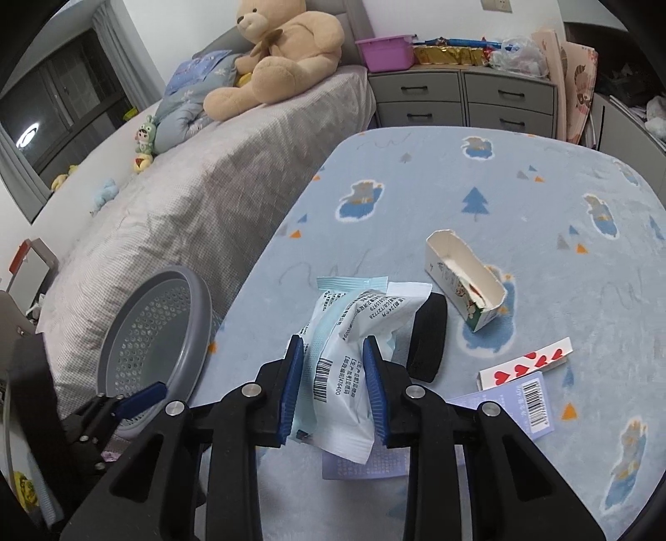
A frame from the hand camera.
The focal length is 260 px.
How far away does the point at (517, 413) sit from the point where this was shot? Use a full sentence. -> Relative to the camera, the point at (517, 413) sits at a depth of 4.3 in.
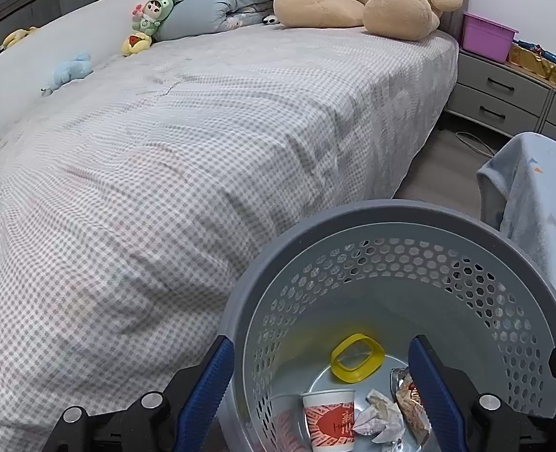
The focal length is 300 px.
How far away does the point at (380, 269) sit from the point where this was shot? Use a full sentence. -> Relative to the camera, the point at (380, 269) sits at a depth of 11.0 in.
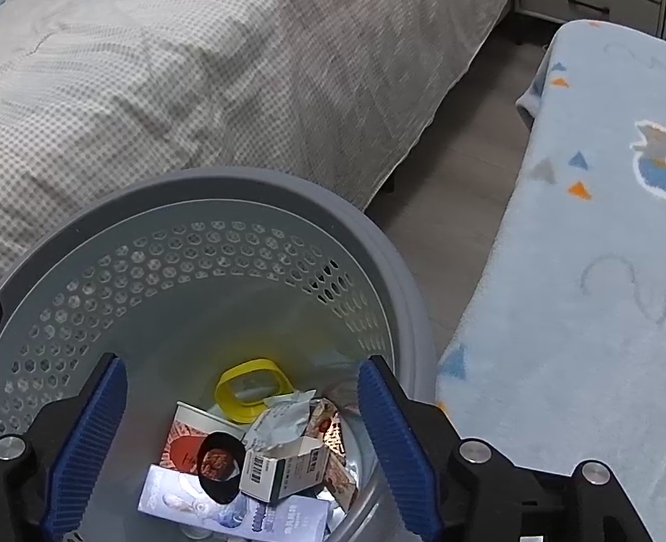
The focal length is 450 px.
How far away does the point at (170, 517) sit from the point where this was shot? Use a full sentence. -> Relative to the camera, the point at (170, 517) sits at a depth of 11.6 in.
